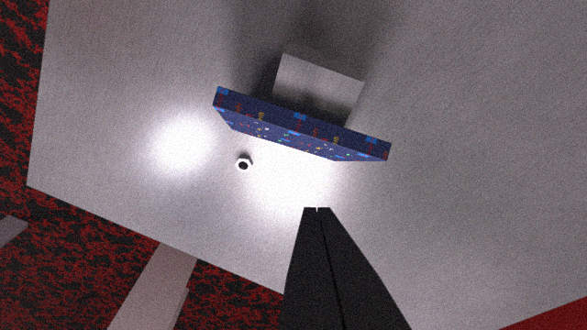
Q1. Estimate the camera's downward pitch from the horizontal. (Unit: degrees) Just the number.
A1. 57

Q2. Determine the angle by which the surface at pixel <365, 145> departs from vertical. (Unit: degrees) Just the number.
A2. 57

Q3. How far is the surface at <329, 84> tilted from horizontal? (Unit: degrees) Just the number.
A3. 0

